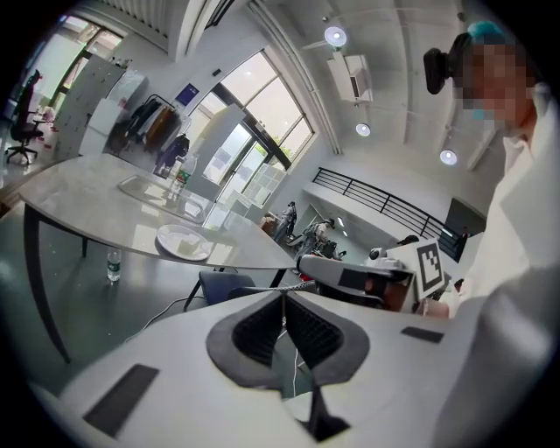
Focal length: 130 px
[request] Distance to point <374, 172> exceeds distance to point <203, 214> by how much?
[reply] 12.1 ft
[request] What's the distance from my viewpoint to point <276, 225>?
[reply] 14.7 ft
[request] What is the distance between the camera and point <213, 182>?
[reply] 6.4 ft
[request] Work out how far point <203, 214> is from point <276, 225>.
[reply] 12.8 ft
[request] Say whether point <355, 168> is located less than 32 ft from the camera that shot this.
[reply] yes
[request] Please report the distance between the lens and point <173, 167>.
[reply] 7.6 ft
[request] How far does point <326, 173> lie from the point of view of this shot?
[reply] 17.4 ft
